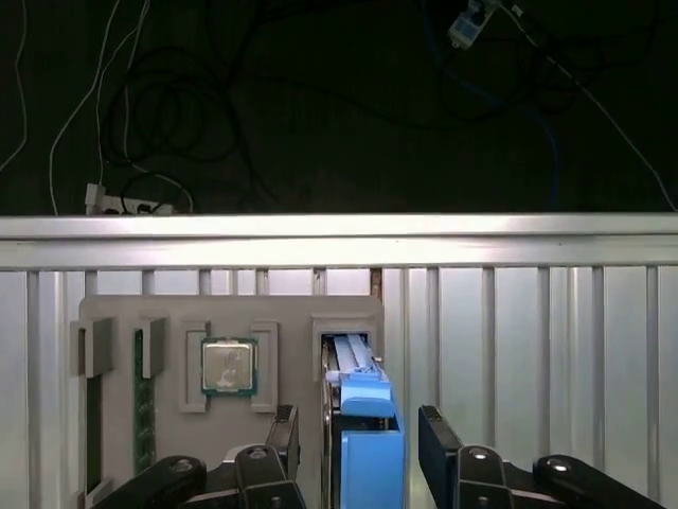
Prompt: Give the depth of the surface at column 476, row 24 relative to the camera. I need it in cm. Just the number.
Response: 113.5

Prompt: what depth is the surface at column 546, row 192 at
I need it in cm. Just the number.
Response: 116.2

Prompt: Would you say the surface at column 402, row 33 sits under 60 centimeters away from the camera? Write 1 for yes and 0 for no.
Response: 0

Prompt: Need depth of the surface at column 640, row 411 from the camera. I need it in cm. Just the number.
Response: 30.0

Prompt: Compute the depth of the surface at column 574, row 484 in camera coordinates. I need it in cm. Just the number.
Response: 9.8

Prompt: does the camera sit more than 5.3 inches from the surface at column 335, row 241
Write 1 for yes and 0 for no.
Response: 1

